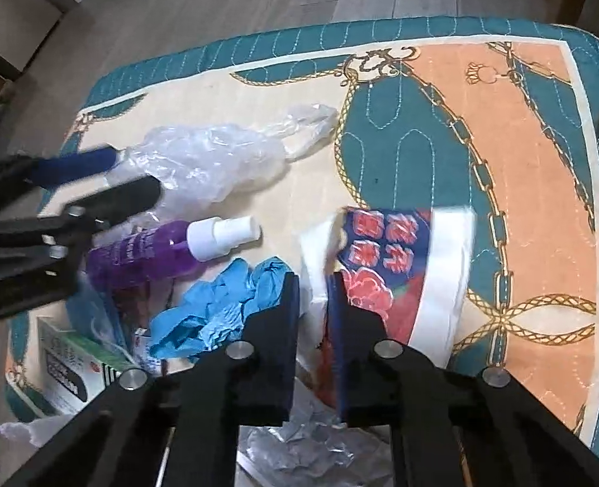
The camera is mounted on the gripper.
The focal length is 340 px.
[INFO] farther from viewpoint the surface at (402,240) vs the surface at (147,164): surface at (147,164)
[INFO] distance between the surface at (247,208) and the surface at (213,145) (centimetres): 4.2
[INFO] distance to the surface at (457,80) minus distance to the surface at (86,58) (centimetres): -84.0
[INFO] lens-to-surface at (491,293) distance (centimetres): 13.5
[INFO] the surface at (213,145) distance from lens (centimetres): 17.9
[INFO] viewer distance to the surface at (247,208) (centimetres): 20.0
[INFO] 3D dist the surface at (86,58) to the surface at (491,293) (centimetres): 145.9
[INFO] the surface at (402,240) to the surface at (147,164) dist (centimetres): 14.3
